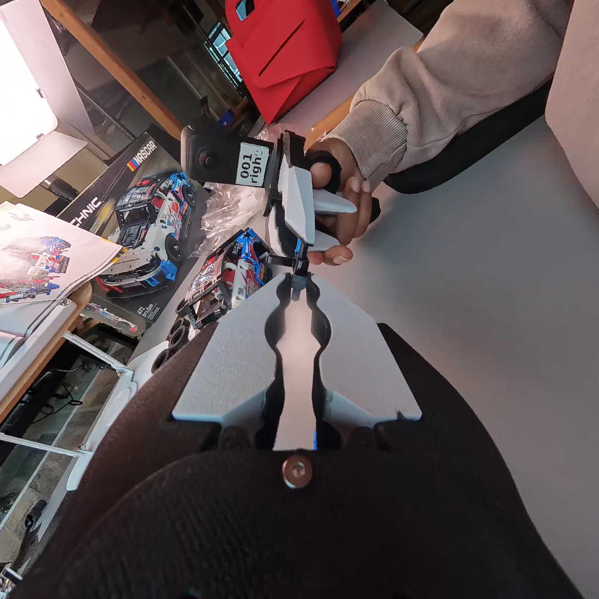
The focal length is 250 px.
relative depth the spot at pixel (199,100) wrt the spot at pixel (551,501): 430.7 centimeters
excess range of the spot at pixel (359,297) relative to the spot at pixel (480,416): 10.5 centimeters
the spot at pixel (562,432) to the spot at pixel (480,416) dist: 3.2 centimeters
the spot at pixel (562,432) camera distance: 11.8 centimeters
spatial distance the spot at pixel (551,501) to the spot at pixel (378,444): 11.6 centimeters
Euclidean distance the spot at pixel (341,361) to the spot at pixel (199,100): 586.1 centimeters
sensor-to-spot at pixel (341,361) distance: 7.9 centimeters
